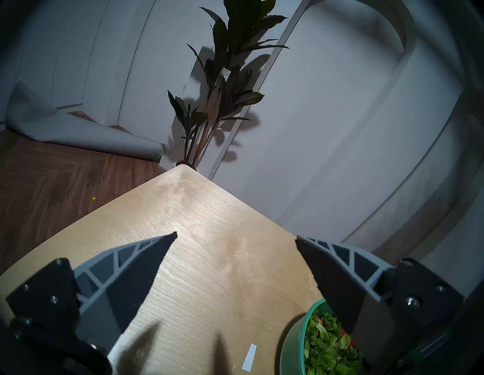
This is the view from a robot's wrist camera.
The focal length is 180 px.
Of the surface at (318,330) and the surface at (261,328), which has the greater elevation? The surface at (318,330)
